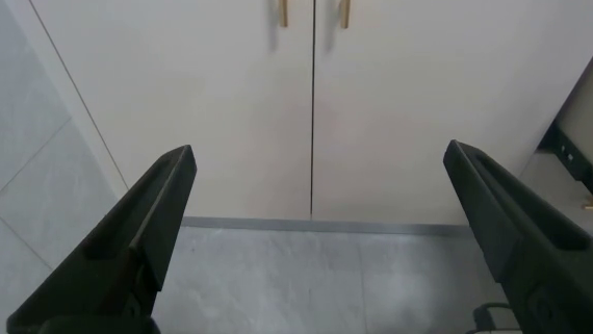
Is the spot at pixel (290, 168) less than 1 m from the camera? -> Yes
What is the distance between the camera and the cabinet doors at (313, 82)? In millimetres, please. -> 549 mm
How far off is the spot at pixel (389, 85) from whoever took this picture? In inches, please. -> 21.3 in
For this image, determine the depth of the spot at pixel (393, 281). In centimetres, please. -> 81.9 cm
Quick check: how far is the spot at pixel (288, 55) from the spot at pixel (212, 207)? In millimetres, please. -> 424 mm
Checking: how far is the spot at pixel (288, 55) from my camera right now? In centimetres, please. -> 51.5 cm
